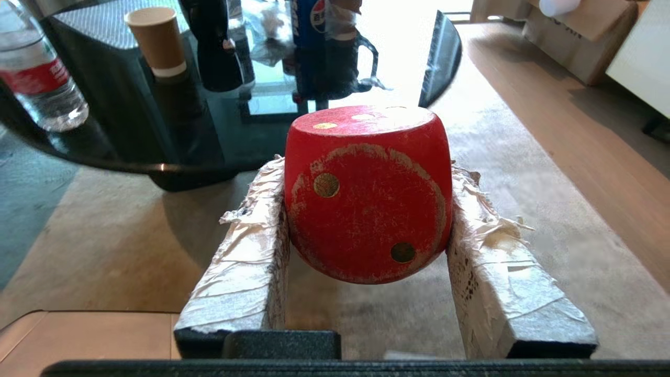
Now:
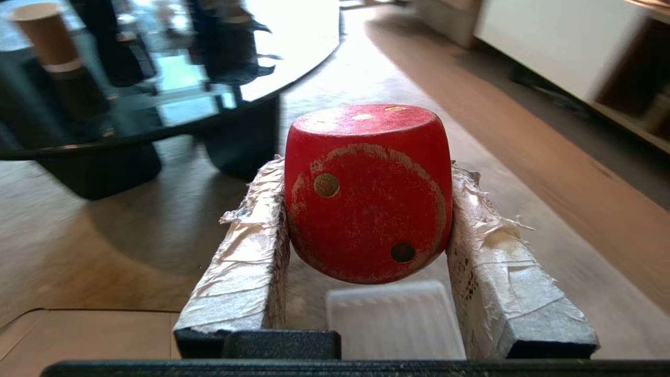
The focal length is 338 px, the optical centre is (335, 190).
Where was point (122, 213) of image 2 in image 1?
[194, 211]
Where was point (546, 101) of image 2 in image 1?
out of view
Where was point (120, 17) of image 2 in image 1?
[230, 22]
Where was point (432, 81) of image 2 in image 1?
[539, 118]
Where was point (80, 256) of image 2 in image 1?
[150, 247]
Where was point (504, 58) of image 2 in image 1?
[634, 102]
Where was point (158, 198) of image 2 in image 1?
[230, 201]
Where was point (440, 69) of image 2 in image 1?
[550, 105]
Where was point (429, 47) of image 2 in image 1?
[540, 78]
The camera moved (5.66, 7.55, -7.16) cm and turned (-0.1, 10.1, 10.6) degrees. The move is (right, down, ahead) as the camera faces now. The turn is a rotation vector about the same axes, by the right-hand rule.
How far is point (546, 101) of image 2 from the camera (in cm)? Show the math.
Match in image 1: out of view, so can't triangulate
Depth ≈ 131.9 cm
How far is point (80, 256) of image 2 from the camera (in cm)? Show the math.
Match in image 1: (150, 247)
Lens distortion: small
With the camera's turn undone = (150, 247) rotated by (0.1, -10.1, -10.6) degrees = (80, 296)
Parallax in y = 296 − 256 = 40 px
Pixels from centre = 296 − 190 = 106 px
Depth = (focal length × move down − pixels from centre × move ahead) / parallax = (338 × 7.55 − 106 × (-7.16)) / 40 = (2551.9 − (-758.96)) / 40 = 3310.86 / 40 = 82.8 cm
